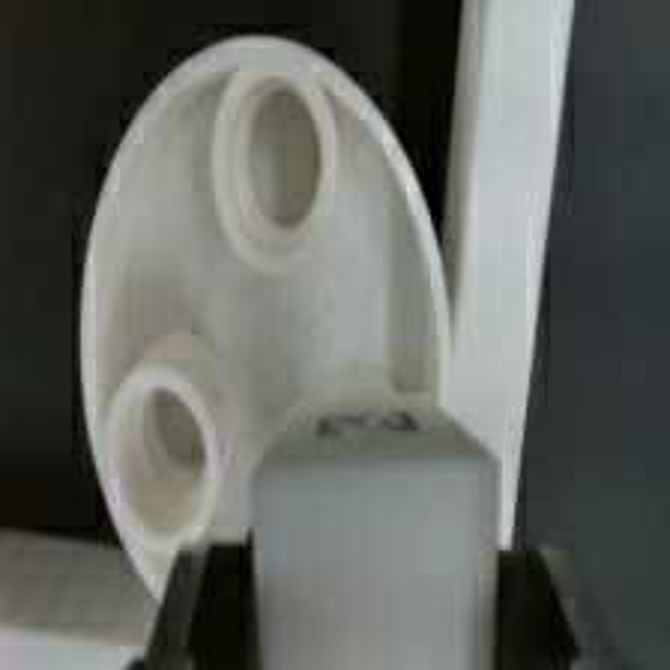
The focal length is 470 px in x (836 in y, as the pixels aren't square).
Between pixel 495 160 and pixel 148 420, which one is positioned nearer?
pixel 495 160

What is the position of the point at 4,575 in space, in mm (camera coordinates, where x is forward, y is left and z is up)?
(160, 114, -47)

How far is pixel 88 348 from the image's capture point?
0.131 metres

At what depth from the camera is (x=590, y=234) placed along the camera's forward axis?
151mm

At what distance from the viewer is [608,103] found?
145mm

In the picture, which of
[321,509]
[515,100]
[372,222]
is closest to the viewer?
[321,509]

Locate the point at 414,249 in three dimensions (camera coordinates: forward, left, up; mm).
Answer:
(135, -21, 13)

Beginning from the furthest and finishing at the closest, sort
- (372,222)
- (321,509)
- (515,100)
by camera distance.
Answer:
(372,222) → (515,100) → (321,509)

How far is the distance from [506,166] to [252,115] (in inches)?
2.83

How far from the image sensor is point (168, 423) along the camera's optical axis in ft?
0.508

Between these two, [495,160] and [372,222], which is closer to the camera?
[495,160]

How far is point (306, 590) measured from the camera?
0.230ft

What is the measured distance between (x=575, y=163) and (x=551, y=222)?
0.012 metres

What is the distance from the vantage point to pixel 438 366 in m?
0.129

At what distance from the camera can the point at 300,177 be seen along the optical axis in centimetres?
14.4

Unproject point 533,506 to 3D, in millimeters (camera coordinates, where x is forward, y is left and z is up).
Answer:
(165, -68, -35)

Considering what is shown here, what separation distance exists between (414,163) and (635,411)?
3.50 inches

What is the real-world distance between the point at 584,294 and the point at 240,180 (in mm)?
111

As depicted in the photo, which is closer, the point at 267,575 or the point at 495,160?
the point at 267,575

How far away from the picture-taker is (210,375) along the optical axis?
5.76 inches

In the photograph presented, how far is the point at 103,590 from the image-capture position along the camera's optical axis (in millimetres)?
160
